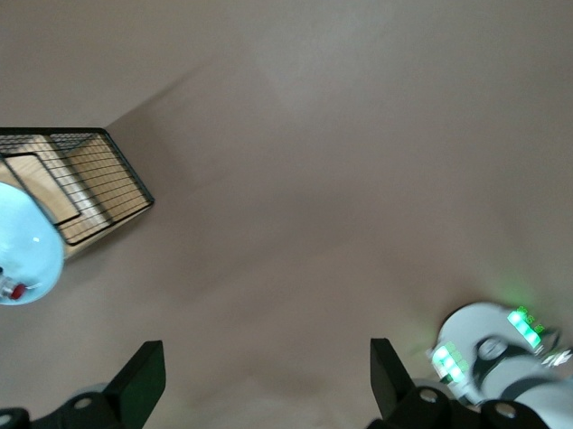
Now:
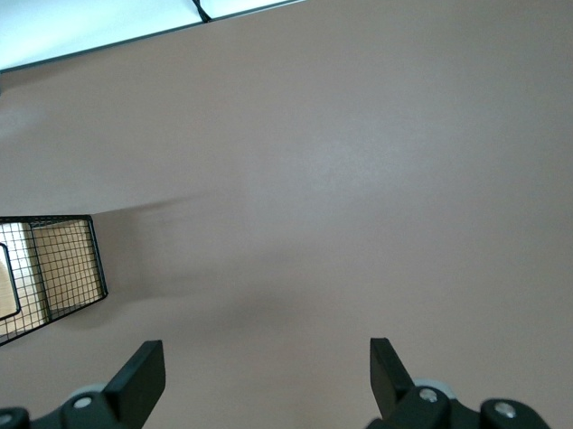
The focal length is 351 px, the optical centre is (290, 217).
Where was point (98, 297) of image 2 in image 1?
[146, 203]
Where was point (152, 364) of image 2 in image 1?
on the gripper
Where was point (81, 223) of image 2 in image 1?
[99, 138]
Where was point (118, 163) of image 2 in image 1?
[107, 64]
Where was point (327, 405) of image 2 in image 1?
[397, 228]
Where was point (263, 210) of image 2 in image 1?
[272, 56]
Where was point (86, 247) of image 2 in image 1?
[116, 161]
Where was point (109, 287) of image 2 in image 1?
[153, 193]
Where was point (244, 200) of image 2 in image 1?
[249, 53]
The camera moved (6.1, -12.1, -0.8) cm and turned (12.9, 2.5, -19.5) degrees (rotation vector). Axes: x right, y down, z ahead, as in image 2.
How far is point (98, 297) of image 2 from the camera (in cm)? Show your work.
Match in image 1: (146, 203)
Lens distortion: small
Corrected for the turn = (146, 203) rotated by (-12.9, -2.5, 19.5) degrees = (128, 230)
Parallax in y = 230 - 297 = -67 px
Pixels from centre = 230 - 217 = 13 px
Depth = (focal length * move down - pixels from centre * move ahead) / parallax = (351 * (-12.1) - 13 * (-0.8)) / (-67) = (-4247.1 - (-10.4)) / (-67) = -4236.7 / (-67) = 63.2 cm
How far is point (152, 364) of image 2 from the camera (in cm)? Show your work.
Match in image 1: it moves with the camera, so can't triangulate
Estimated depth: about 13.7 cm
